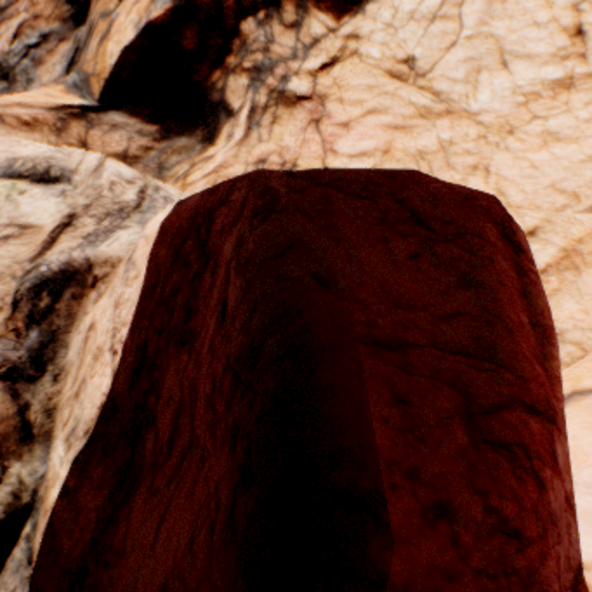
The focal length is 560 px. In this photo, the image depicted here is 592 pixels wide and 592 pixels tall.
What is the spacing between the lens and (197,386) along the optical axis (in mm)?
2073

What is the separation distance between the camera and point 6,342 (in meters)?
4.47

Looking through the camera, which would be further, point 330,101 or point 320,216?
point 330,101

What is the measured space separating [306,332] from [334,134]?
12.1 m

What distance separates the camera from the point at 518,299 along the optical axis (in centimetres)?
224

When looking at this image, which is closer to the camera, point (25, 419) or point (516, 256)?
point (516, 256)

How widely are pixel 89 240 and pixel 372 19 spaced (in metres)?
13.4

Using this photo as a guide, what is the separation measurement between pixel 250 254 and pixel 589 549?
4.25 m

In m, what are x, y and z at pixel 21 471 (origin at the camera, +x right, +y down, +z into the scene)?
(-2.03, 1.33, 4.20)

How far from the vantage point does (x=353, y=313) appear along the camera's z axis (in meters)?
1.85

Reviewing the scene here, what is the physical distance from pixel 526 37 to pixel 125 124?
1074cm

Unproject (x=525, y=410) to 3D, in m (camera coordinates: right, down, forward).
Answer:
(0.76, 0.38, 1.75)

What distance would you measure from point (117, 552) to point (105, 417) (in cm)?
116

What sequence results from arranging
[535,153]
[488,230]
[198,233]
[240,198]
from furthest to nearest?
[535,153]
[198,233]
[240,198]
[488,230]

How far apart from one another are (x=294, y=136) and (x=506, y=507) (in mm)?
12554

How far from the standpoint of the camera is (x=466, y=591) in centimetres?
137

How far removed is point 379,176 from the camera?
263 centimetres

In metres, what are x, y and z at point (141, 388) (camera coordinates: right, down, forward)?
(-0.84, 0.52, 3.09)

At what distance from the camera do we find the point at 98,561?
2521mm

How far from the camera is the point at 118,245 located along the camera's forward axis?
4999 millimetres

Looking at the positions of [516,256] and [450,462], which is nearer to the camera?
[450,462]

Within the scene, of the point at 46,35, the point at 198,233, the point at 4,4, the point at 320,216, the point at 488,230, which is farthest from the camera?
the point at 4,4

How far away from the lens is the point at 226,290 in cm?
214
